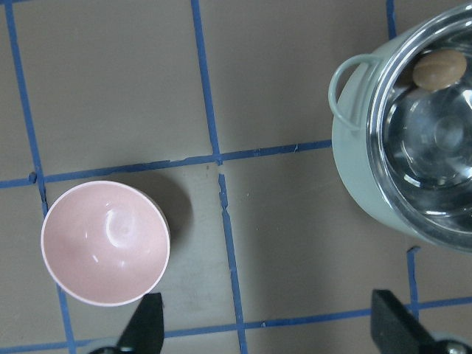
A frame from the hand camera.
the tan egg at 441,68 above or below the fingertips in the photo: above
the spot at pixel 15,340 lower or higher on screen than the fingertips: lower
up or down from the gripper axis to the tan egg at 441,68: up
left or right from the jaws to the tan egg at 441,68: right
